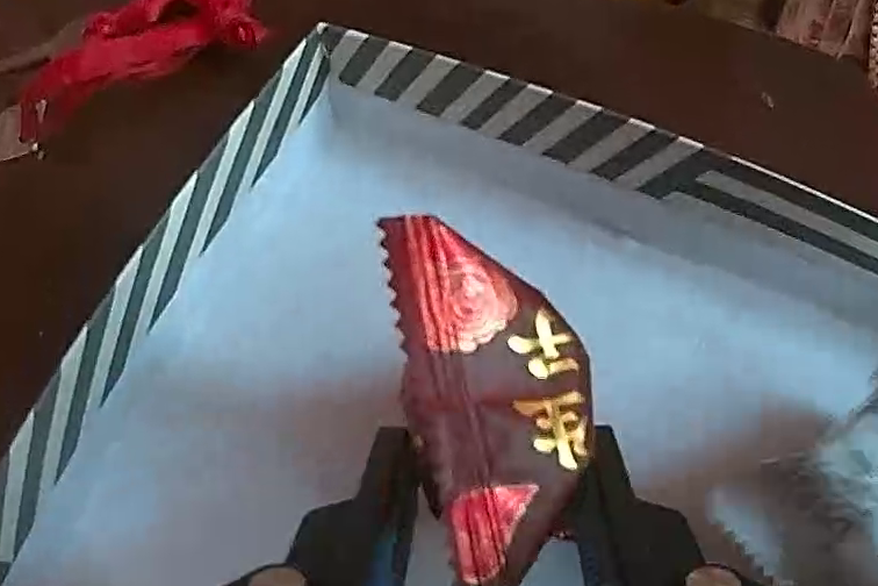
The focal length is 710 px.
Input: Poking the metal key located at (0,138) so it moves toward the image's vertical centre line: right or left side?
Output: left
Input: To carry the red foil snack packet located at (497,374) over to the metal key located at (0,138), should the arm head toward the left side of the frame?
Output: yes
Input: With focus locked on the red foil snack packet located at (497,374), does the metal key located at (0,138) sit behind the focus or in front of the focus?
Output: behind the focus
